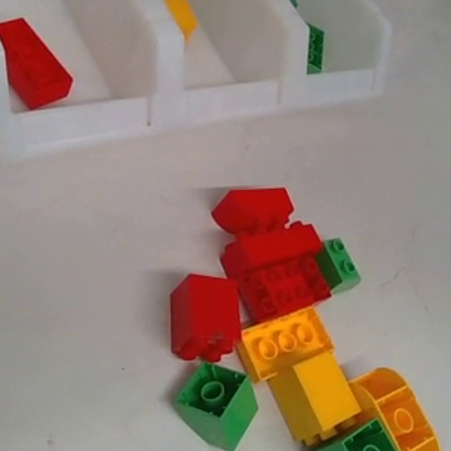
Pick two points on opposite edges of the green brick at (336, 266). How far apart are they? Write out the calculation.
Physical span ≈ 3.4 cm
Edges: (324, 244), (349, 288)
Span in pixels = √((349 - 324)² + (288 - 244)²) = 51 px
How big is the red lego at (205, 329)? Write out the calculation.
Physical span ≈ 4.8 cm
Edges: (205, 276), (205, 359)
Span in pixels = 359 - 276 = 83 px
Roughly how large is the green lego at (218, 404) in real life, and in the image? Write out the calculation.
Physical span ≈ 4.0 cm
Edges: (185, 384), (249, 422)
Span in pixels = √((249 - 185)² + (422 - 384)²) = 74 px
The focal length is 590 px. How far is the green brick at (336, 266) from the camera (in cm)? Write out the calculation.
Distance from the camera = focal length × physical span / span in pixels = 590 × 3.4 / 51 = 39.3 cm
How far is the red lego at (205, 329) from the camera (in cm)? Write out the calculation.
Distance from the camera = focal length × physical span / span in pixels = 590 × 4.8 / 83 = 34.1 cm
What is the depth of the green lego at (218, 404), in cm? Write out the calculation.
Distance from the camera = focal length × physical span / span in pixels = 590 × 4.0 / 74 = 31.9 cm
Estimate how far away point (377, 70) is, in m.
0.527
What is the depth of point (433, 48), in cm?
69.6
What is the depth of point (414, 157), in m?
0.554
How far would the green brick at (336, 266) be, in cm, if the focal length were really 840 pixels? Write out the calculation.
Distance from the camera = focal length × physical span / span in pixels = 840 × 3.4 / 51 = 56.0 cm
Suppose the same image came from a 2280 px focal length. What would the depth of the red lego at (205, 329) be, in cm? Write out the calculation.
Distance from the camera = focal length × physical span / span in pixels = 2280 × 4.8 / 83 = 131.9 cm
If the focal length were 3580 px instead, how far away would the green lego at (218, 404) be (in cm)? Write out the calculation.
Distance from the camera = focal length × physical span / span in pixels = 3580 × 4.0 / 74 = 193.5 cm
